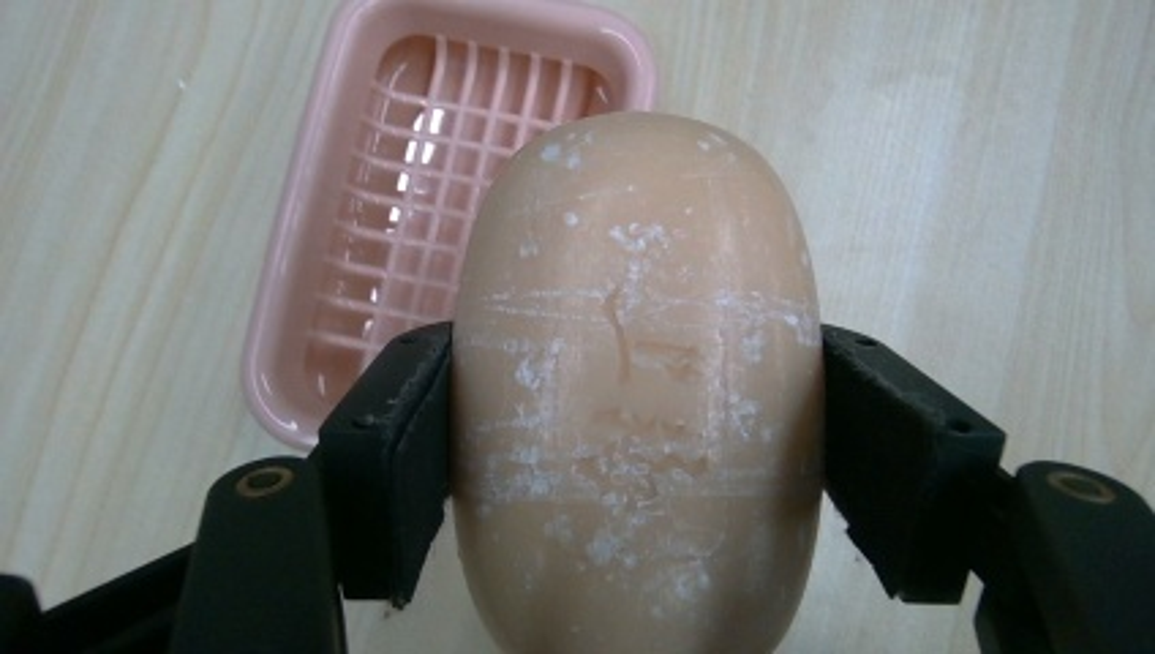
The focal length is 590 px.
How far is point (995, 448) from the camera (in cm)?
6.6
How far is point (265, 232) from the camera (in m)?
0.176
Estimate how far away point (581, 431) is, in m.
0.074
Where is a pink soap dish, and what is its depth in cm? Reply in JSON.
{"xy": [450, 74], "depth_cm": 16.4}
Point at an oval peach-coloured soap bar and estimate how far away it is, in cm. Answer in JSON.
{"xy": [638, 344], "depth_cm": 7.5}
